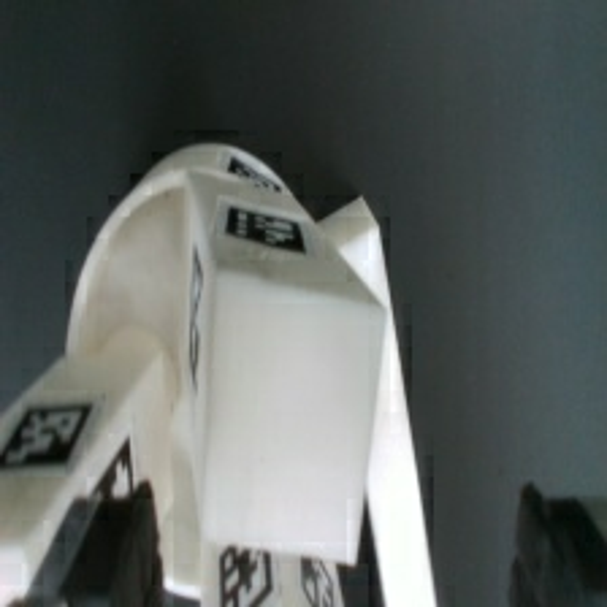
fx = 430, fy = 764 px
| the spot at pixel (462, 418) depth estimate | 0.199 m |
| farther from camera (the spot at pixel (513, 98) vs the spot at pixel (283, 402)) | the spot at pixel (513, 98) |
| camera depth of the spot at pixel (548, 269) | 0.188 m |
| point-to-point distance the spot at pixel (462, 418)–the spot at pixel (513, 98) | 0.082 m |
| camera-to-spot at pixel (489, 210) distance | 0.181 m |
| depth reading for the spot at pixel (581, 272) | 0.189 m |
